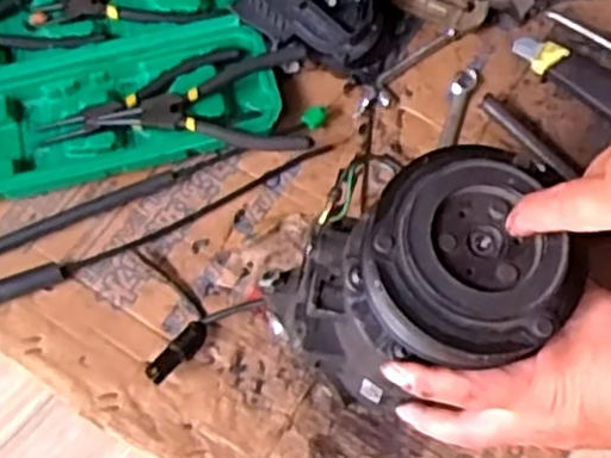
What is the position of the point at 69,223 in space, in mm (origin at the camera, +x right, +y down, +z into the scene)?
(-180, -4, 652)

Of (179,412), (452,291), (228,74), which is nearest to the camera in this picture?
(452,291)

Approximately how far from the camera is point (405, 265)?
40.8 cm

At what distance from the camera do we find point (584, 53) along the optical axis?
2.229 ft

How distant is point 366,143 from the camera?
670 millimetres

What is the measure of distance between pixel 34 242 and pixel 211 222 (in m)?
0.135

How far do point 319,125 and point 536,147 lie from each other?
16.8 centimetres

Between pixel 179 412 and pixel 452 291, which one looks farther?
pixel 179 412

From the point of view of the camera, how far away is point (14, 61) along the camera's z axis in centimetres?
69.5

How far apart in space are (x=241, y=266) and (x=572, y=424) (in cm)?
29.1

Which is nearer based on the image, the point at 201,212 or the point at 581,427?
the point at 581,427

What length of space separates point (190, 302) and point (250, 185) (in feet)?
0.338

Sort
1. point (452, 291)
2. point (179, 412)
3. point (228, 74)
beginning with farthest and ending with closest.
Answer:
point (228, 74), point (179, 412), point (452, 291)

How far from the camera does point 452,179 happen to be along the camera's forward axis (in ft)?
1.360

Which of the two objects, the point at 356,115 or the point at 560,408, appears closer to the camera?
the point at 560,408

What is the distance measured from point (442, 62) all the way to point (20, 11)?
0.352 metres

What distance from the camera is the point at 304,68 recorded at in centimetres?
68.9

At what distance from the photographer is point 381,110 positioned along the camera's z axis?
2.220 feet

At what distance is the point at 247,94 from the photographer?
0.682m

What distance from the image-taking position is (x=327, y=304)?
47.1cm

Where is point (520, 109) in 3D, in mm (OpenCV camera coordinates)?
(173, -96, 672)

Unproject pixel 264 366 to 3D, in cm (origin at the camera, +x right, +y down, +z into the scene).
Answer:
(-3.0, 10.0, 61.3)

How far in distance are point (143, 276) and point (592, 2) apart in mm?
433
